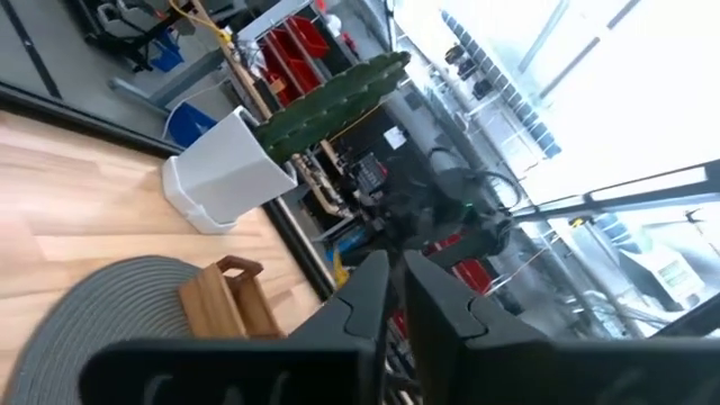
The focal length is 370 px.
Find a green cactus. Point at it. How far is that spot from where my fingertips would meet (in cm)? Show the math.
Where the fingertips would meet: pixel (396, 269), depth: about 11.0 cm
Green cactus: pixel (345, 97), depth: about 48.0 cm
Ahead = object depth - fingertip depth = 48.0 - 11.0 = 37.0 cm
Right of the fingertips: about -3.3 cm
Down from the fingertips: about -16.2 cm
Distance = sqrt(ahead^2 + right^2 + down^2) = sqrt(37.0^2 + (-3.3)^2 + (-16.2)^2) = 40.5 cm
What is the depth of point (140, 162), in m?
0.46
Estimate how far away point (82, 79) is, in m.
2.12
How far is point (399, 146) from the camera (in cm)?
505.7
